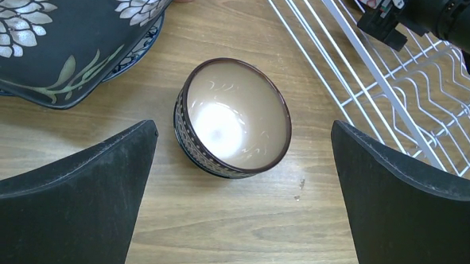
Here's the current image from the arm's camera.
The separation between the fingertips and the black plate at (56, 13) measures 236 millimetres.
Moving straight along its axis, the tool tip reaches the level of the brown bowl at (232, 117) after 94 millimetres.
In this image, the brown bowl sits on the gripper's left.
